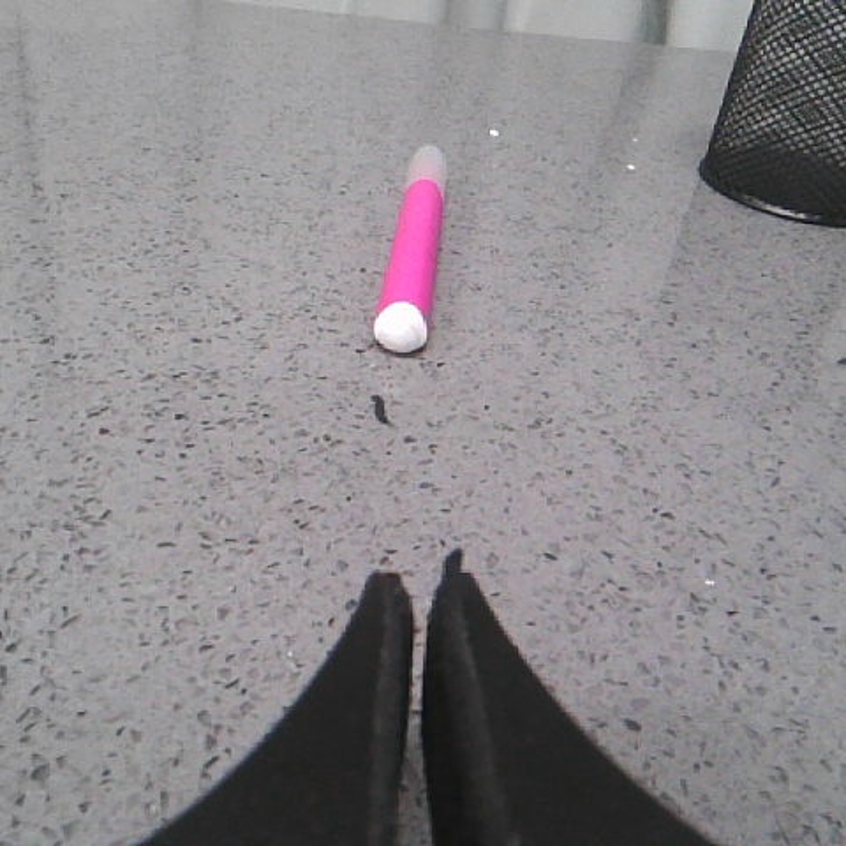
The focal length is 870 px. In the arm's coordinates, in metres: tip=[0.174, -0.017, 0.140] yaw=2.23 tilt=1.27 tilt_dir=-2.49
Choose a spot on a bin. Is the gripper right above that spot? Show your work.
Bin: at (838, 103)
Where the gripper would land: (403, 789)
Error right in the image ~ 0.159 m
Error up in the image ~ 0.259 m
Image right, in the arm's axes = (cos(yaw), sin(yaw)) = (cos(2.23), sin(2.23)) = (-0.612, 0.790)
Image up, in the arm's axes = (-sin(yaw), cos(yaw)) = (-0.790, -0.612)
Move = error right * image right + error up * image up = 0.159 * (-0.612, 0.790) + 0.259 * (-0.790, -0.612) = (-0.302, -0.033) m
New position = tip + move = (0.174, -0.017) + (-0.302, -0.033) = (-0.128, -0.050) m
Distance to move = sqrt((-0.302)**2 + (-0.033)**2) = 0.304 m
Lined up (within 0.02 m)? 0.304 >= 0.02, so no
